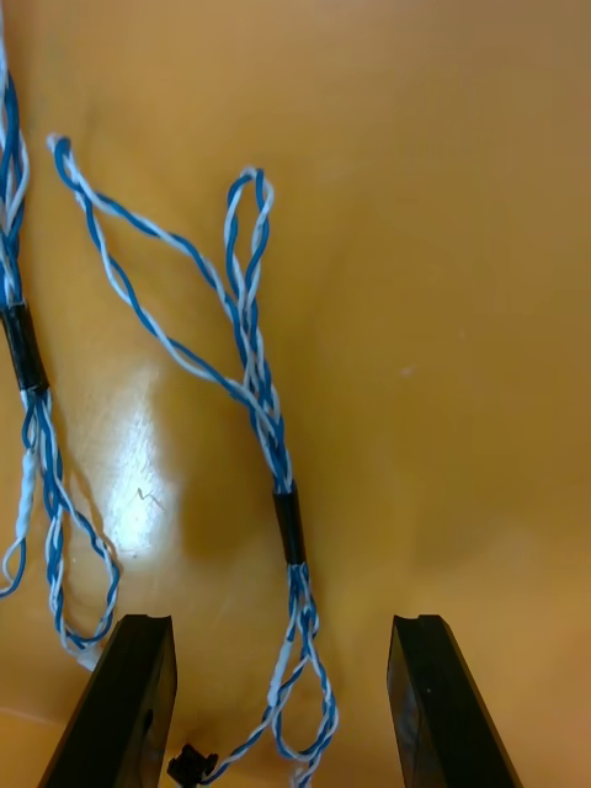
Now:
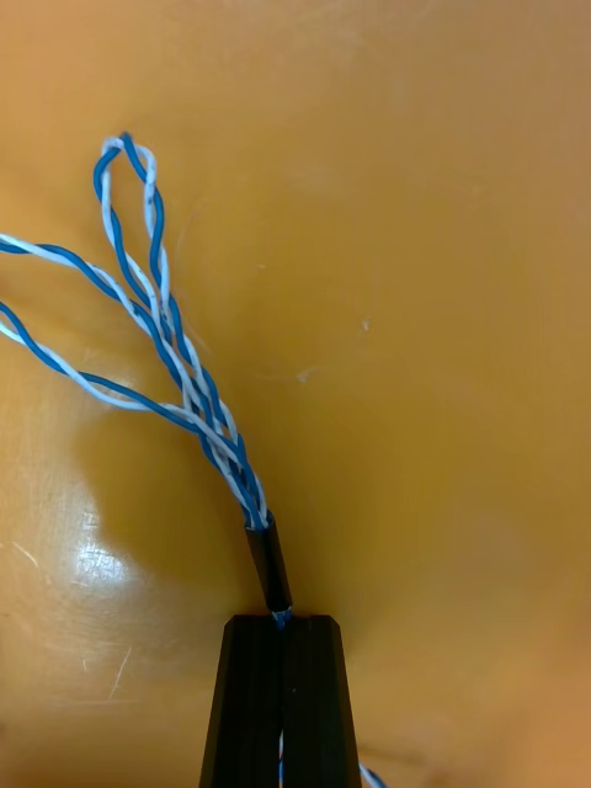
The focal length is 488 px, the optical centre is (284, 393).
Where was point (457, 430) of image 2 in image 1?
[528, 426]
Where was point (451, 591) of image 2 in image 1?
[507, 563]
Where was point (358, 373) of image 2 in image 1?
[451, 374]
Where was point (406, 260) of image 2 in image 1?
[501, 284]
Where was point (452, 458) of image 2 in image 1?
[521, 449]
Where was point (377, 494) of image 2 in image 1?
[455, 475]
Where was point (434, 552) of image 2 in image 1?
[497, 528]
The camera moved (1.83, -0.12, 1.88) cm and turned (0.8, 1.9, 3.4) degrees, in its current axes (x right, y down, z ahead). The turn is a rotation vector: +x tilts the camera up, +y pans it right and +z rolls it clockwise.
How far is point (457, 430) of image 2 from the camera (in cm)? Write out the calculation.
In image 1: (528, 426)
Lens distortion: small
Without the rotation = (528, 426) rotated by (-0.8, -1.9, -3.4) degrees = (510, 418)
Disparity in x = 510 - 457 = 53 px
Pixels from centre = 510 - 284 = 226 px
Depth = (focal length * move right - pixels from centre * move ahead) / disparity = (488 * 1.83 - 226 * 1.88) / 53 = (893.04 - 424.88) / 53 = 468.16 / 53 = 8.8 cm
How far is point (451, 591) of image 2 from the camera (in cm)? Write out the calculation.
In image 1: (507, 563)
Lens distortion: small
Without the rotation = (507, 563) rotated by (-0.8, -1.9, -3.4) degrees = (498, 555)
Disparity in x = 498 - 451 = 47 px
Pixels from centre = 498 - 284 = 214 px
Depth = (focal length * move right - pixels from centre * move ahead) / disparity = (488 * 1.83 - 214 * 1.88) / 47 = (893.04 - 402.32) / 47 = 490.72 / 47 = 10.4 cm
